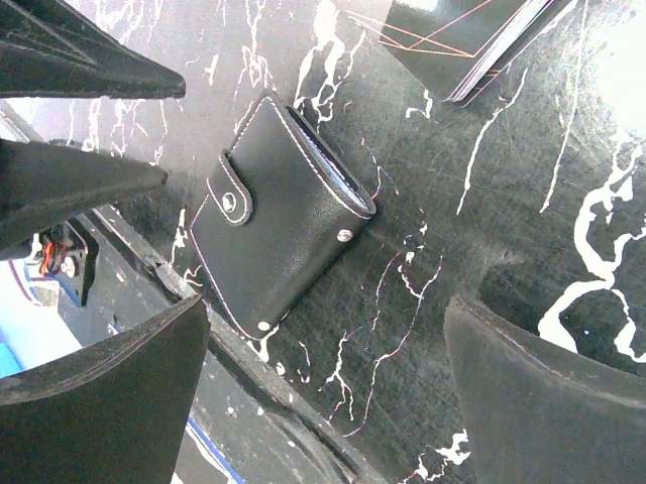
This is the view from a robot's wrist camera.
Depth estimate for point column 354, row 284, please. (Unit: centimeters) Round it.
~20 centimeters.
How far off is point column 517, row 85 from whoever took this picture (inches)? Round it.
~6 inches.
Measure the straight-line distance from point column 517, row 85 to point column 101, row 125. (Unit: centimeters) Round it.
~30 centimeters.
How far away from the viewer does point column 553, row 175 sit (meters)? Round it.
~0.14 meters.
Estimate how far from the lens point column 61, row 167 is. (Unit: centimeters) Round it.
~21 centimeters.
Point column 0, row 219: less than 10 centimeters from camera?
No.
